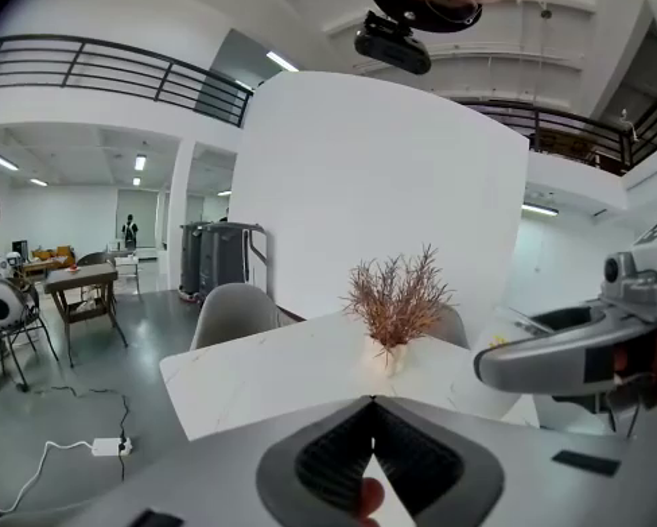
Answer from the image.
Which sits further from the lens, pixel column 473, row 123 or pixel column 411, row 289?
pixel column 473, row 123

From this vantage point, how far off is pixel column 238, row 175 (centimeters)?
253.6

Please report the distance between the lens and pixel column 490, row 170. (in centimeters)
96.2

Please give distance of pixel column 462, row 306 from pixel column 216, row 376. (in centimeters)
134.2

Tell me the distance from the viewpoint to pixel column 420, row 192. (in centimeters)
124.2

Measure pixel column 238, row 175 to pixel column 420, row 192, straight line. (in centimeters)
226.8

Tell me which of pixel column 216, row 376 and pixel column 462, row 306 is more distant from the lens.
pixel column 462, row 306

